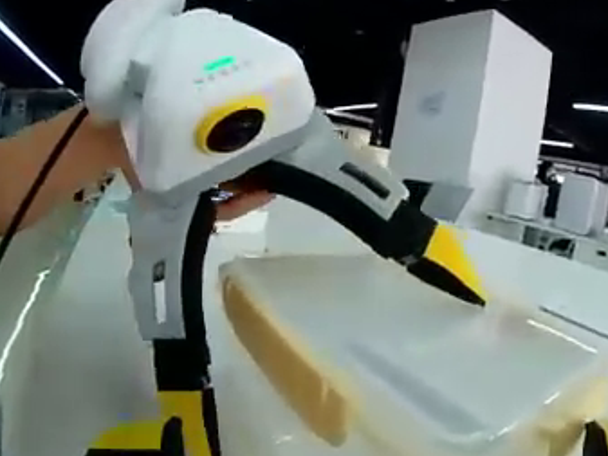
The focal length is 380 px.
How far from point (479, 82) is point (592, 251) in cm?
168.3

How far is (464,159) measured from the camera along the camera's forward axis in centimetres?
287.5

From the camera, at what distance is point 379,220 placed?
17.8 cm

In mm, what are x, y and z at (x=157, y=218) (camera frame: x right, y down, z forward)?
(-64, -5, 158)

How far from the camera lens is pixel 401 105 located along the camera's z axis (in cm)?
356.6

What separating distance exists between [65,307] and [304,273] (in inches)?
10.03

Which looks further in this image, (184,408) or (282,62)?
(184,408)

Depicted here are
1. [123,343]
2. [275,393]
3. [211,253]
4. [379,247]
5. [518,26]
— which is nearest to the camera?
[379,247]

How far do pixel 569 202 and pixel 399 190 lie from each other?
2597 mm

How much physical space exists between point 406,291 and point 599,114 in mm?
5635

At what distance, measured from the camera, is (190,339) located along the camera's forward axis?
15.4cm

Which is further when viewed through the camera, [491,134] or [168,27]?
[491,134]

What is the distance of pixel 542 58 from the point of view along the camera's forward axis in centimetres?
295.2

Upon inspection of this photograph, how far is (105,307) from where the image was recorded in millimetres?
320

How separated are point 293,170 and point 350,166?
28 mm

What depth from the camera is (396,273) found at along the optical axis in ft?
0.719

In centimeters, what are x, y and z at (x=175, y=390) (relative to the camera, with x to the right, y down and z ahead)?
(-5.8, 6.7, 14.6)

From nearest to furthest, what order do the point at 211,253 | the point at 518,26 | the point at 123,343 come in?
the point at 123,343
the point at 211,253
the point at 518,26

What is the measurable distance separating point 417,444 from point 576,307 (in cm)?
52.6

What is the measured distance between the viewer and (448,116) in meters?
3.052

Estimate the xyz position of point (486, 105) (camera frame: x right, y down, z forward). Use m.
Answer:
(1.454, -1.054, 2.781)

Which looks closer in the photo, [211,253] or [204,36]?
[204,36]

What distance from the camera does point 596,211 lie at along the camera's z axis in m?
1.954
